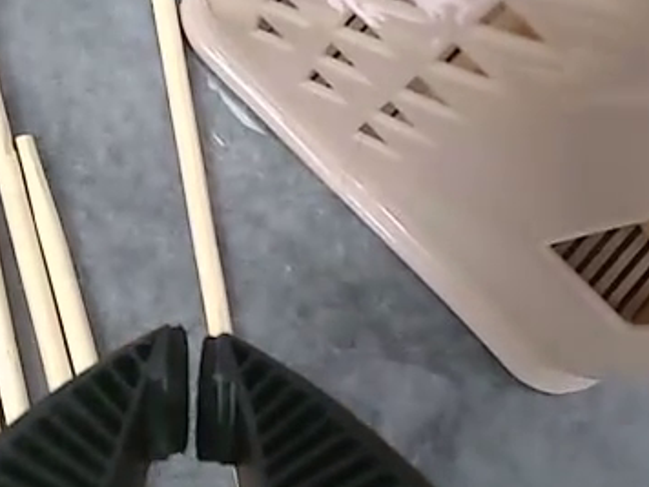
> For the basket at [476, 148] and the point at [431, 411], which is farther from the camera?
point at [431, 411]
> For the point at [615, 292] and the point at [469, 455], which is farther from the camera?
point at [469, 455]
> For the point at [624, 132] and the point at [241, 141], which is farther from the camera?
point at [241, 141]
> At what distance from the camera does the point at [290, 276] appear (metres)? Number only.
0.201
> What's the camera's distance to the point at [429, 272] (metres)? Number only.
0.203
